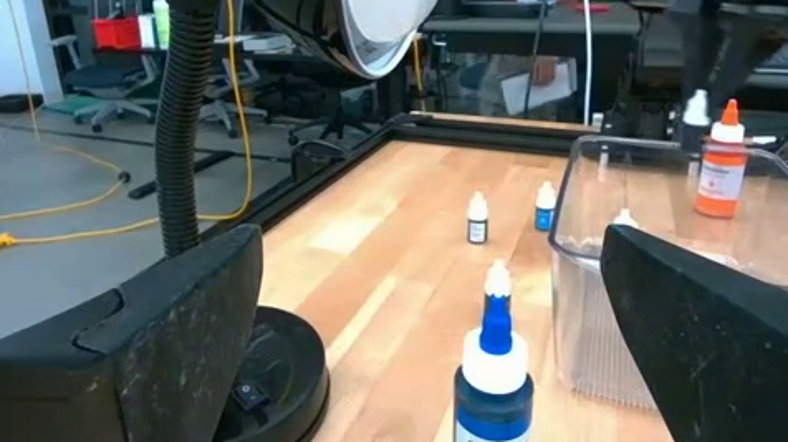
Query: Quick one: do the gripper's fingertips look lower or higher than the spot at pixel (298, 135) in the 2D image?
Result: The gripper's fingertips are lower in the 2D image.
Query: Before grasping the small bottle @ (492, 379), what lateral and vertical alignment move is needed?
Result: I'd say 3.1 cm right and 10.3 cm down.
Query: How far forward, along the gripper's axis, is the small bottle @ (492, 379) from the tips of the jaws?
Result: The small bottle @ (492, 379) is 7.5 cm ahead.
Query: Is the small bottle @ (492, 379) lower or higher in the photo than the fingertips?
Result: The small bottle @ (492, 379) is lower in the photo.
